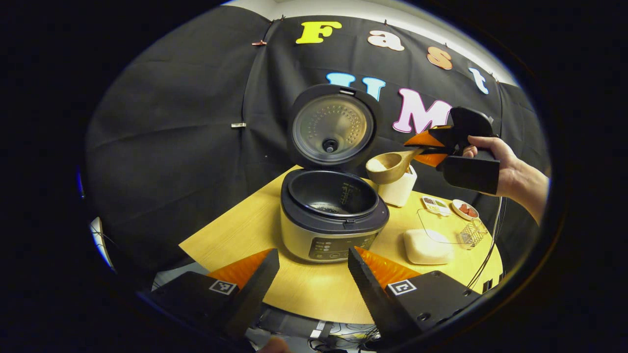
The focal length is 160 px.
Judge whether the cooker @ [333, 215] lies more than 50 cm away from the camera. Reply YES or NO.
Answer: NO
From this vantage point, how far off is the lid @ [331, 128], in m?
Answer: 0.376 m
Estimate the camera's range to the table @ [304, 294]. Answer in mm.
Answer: 220 mm
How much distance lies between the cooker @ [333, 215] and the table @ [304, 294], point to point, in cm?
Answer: 19.0 cm
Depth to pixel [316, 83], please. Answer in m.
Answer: 0.749 m
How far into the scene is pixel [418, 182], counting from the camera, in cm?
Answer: 76.9 cm
